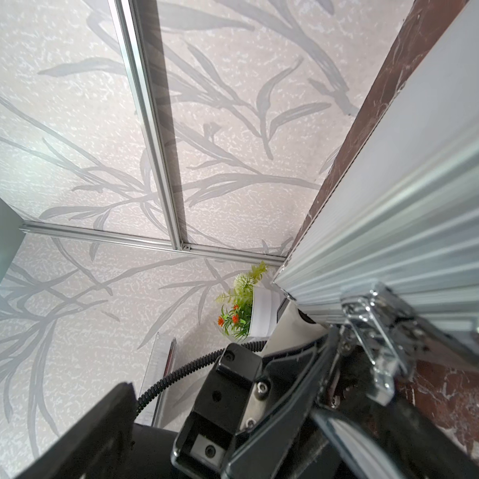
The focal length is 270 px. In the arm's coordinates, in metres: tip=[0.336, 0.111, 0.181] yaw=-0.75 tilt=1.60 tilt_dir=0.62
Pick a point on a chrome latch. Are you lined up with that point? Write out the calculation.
Chrome latch: pixel (378, 332)
Where the gripper would land, going straight down: (344, 409)
Offset right in the picture ≈ 0.029 m
Offset up in the picture ≈ 0.003 m
Picture right, in the arm's axes = (cos(yaw), sin(yaw)) = (cos(-0.75), sin(-0.75)) = (0.732, -0.682)
Picture up, in the arm's axes = (-sin(yaw), cos(yaw)) = (0.682, 0.732)
Move = offset right × picture right + offset up × picture up = 0.029 × (0.732, -0.682) + 0.003 × (0.682, 0.732) = (0.023, -0.018) m
New position = tip + move = (0.336, 0.111) + (0.023, -0.018) = (0.359, 0.093) m
Distance to move = √(0.023² + (-0.018)²) = 0.029 m
Lined up (within 0.02 m)? 0.029 ≥ 0.02, so no
